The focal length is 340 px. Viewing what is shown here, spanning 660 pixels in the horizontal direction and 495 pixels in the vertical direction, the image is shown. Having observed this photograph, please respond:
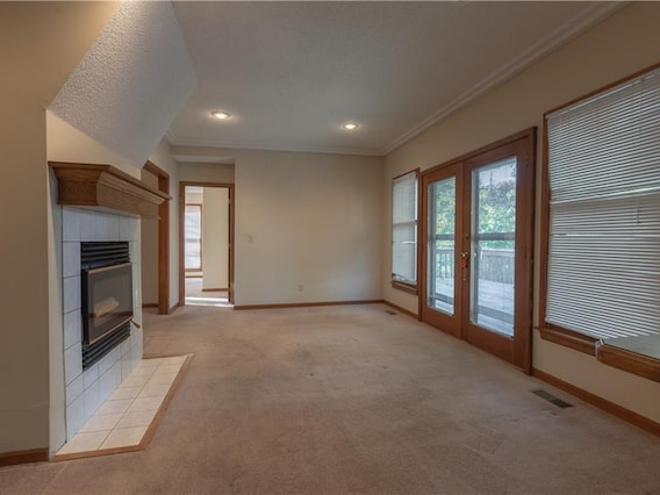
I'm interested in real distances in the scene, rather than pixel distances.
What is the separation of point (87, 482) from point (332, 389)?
1.49m

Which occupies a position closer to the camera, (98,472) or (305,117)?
(98,472)

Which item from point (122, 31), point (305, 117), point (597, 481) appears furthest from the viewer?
point (305, 117)

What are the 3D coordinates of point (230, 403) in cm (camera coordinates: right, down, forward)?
(-68, 106, 232)

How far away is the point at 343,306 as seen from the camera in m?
5.69

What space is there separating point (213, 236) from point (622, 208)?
702 centimetres

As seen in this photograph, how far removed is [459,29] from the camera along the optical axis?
2418 mm

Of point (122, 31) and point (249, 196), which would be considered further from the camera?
point (249, 196)

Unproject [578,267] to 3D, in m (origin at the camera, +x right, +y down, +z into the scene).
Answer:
(1.78, 0.15, 2.41)

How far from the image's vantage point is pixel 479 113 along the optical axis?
346 cm

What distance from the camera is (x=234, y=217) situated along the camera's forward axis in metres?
5.45

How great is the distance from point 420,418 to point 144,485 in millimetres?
1510

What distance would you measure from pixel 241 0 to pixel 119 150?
1312 mm

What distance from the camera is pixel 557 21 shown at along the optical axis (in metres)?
2.30

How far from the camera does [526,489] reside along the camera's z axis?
1.49 meters

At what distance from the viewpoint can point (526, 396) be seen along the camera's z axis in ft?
7.87

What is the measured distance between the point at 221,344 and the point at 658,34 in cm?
419

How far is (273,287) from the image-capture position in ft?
18.2

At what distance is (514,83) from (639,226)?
5.51ft

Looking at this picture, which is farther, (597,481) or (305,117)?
(305,117)

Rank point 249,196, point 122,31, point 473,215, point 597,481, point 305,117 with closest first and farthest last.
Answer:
point 597,481 → point 122,31 → point 473,215 → point 305,117 → point 249,196

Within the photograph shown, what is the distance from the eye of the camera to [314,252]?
5.72m

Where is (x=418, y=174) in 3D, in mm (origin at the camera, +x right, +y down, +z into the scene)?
(1237, -1010, 4694)
